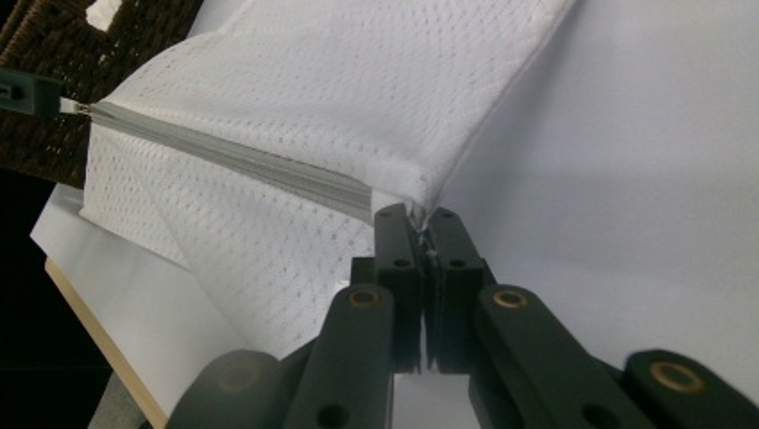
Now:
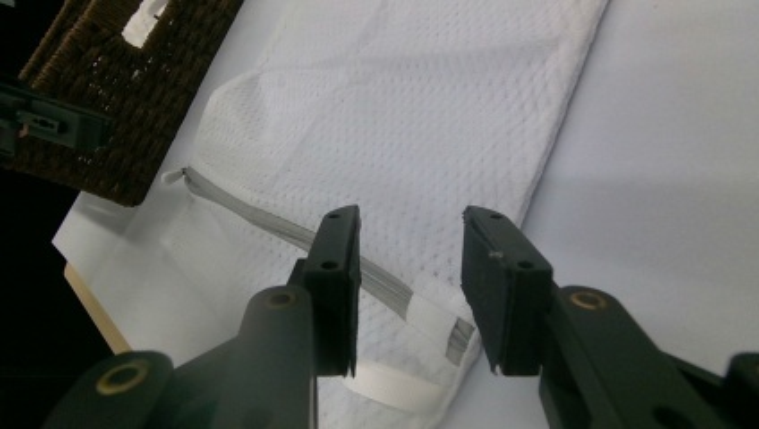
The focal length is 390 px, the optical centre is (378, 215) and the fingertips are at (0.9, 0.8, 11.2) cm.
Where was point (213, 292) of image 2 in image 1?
[191, 264]
